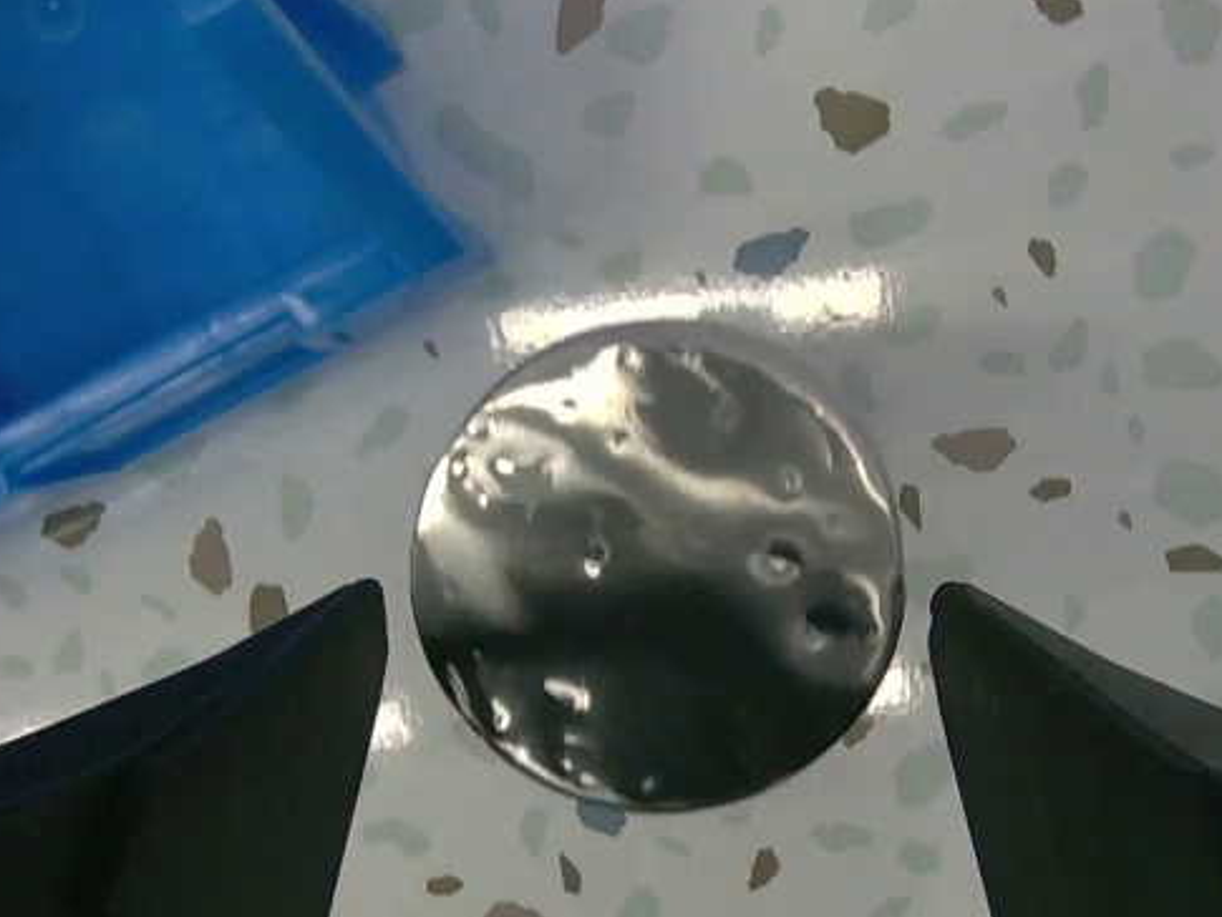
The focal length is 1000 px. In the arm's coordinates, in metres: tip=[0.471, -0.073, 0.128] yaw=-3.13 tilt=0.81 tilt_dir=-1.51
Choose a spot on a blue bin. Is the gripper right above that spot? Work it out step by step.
Blue bin: pixel (127, 185)
Spot straight below the gripper: (655, 608)
Gap right in the image ~ -0.144 m
Gap up in the image ~ 0.089 m
Image right, in the arm's axes = (cos(yaw), sin(yaw)) = (cos(-3.13), sin(-3.13)) = (-1.000, -0.012)
Image up, in the arm's axes = (-sin(yaw), cos(yaw)) = (0.012, -1.000)
Move = gap right * image right + gap up * image up = -0.144 * (-1.000, -0.012) + 0.089 * (0.012, -1.000) = (0.145, -0.087) m
Target = tip + move = (0.471, -0.073) + (0.145, -0.087) = (0.616, -0.160) m
Length of the move = sqrt(0.145**2 + (-0.087)**2) = 0.169 m
Lined up (within 0.02 m)? 0.169 >= 0.02, so no
